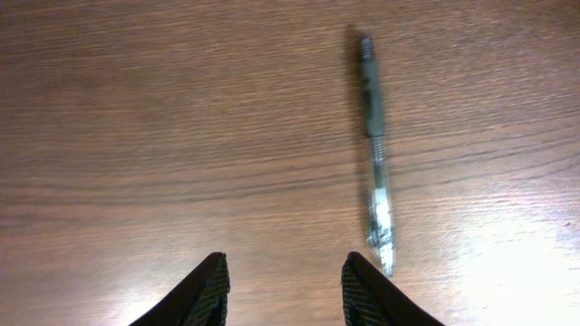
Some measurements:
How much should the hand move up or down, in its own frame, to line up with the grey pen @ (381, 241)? Down by 45 millimetres
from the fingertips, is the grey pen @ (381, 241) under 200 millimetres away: Yes
